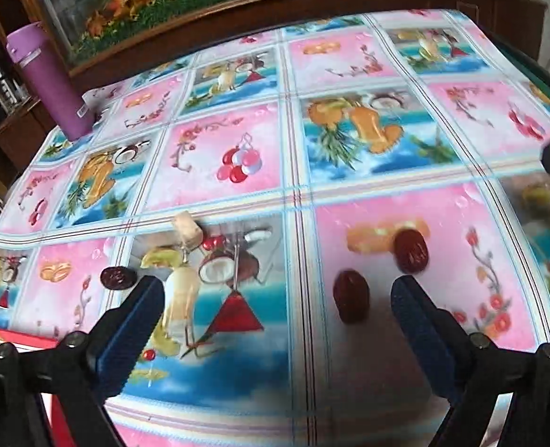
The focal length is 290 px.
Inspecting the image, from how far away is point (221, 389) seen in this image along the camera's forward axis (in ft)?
0.46

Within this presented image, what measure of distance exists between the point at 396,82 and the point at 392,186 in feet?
0.52

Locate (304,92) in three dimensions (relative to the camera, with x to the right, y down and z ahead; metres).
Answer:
(0.032, -0.142, 0.292)

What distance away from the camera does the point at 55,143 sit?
39.2 cm

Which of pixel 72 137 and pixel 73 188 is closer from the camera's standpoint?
pixel 73 188

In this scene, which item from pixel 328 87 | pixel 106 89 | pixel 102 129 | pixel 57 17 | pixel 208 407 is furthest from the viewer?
pixel 57 17

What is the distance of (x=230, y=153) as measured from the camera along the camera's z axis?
25.4cm

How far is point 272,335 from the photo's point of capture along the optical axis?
0.503 ft

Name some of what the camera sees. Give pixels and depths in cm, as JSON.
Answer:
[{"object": "dark date", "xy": [117, 278], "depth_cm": 18.2}, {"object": "purple bottle", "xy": [48, 83], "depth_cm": 30.3}, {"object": "tan chunk", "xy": [189, 225], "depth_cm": 18.8}]

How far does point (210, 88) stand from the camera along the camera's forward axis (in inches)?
13.93

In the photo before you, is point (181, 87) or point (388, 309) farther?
point (181, 87)

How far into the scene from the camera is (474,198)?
170mm

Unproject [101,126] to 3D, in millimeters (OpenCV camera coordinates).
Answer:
(-271, -146, 378)

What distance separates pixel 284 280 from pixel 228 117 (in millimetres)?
197

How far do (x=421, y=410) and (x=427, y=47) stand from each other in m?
0.41

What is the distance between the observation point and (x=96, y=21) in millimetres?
866

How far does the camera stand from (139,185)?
0.851ft

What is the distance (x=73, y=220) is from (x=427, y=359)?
0.32 metres
